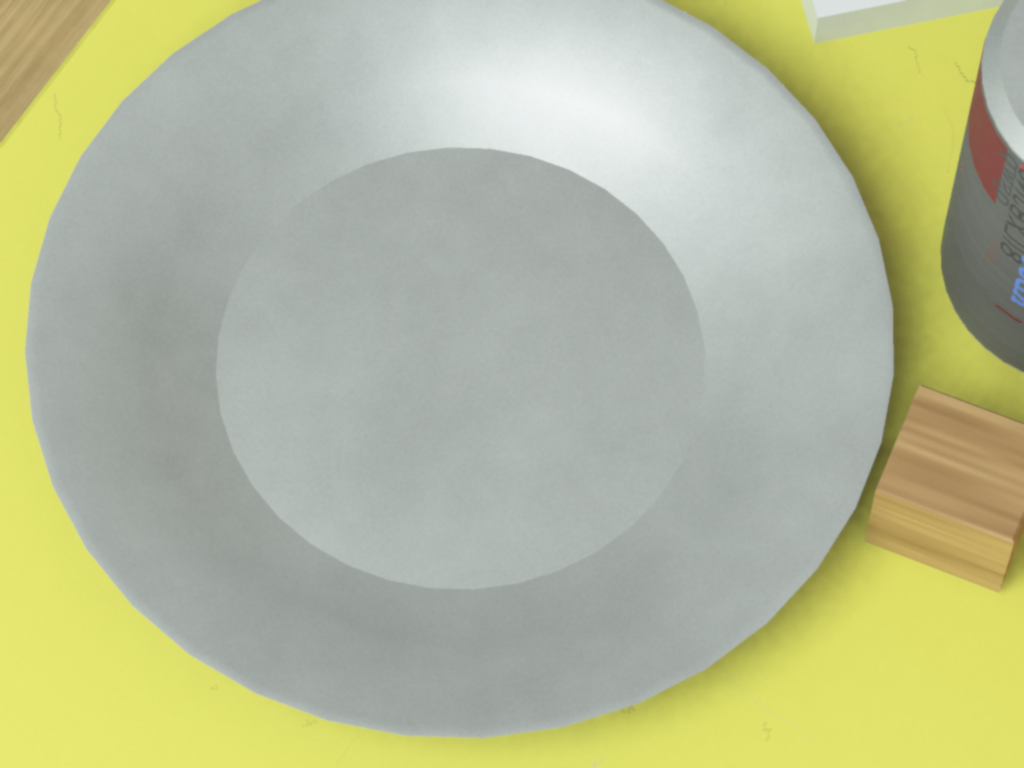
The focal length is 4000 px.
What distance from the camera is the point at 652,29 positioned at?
108.2cm

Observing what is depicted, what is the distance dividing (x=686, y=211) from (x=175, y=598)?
0.177 m

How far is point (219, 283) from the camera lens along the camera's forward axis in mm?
1068

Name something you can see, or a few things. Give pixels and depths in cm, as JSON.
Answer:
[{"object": "plate", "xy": [459, 355], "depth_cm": 106.0}]

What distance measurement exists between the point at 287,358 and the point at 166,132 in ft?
0.229

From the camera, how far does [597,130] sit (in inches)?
42.69

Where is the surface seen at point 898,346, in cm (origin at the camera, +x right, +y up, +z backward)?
(10.3, 1.0, -106.6)

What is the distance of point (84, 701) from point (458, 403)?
12.6 centimetres

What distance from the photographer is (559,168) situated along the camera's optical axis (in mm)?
1084

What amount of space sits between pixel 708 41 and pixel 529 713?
0.650 ft

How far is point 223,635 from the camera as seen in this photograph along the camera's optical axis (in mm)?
1008

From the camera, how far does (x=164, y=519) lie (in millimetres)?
1029

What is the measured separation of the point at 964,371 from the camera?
41.86 inches

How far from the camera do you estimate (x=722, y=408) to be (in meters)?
1.052

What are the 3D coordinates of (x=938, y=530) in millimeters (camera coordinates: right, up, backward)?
(108, -37, -1017)
